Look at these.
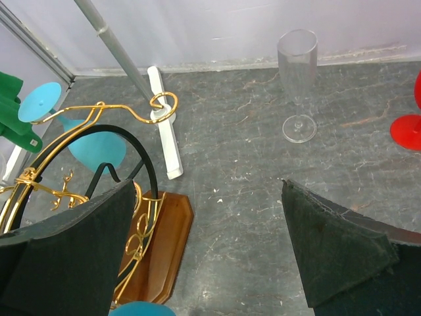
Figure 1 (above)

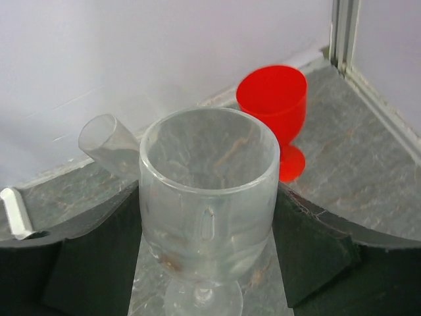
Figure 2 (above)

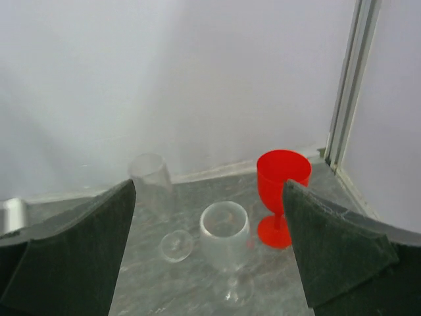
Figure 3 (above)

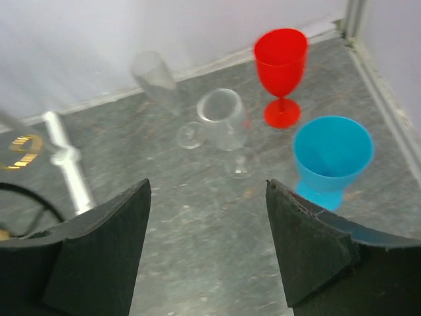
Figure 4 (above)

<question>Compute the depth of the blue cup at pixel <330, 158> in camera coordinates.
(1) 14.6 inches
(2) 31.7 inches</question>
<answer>(1) 14.6 inches</answer>
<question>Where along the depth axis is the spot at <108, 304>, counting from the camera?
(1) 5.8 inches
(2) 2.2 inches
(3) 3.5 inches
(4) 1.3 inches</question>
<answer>(3) 3.5 inches</answer>
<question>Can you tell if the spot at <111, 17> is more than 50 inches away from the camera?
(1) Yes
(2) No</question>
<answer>(2) No</answer>
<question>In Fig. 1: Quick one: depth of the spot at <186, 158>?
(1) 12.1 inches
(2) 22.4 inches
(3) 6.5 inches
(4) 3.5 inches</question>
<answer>(2) 22.4 inches</answer>
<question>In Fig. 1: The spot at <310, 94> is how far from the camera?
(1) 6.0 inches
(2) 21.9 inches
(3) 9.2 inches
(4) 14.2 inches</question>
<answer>(2) 21.9 inches</answer>
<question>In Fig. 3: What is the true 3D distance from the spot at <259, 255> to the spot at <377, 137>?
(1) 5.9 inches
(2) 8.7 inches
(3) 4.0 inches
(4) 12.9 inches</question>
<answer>(4) 12.9 inches</answer>
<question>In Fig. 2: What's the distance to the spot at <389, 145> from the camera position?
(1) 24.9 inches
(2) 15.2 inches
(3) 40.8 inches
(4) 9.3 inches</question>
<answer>(2) 15.2 inches</answer>
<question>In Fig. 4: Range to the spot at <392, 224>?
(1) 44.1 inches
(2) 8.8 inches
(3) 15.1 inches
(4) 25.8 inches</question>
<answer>(3) 15.1 inches</answer>
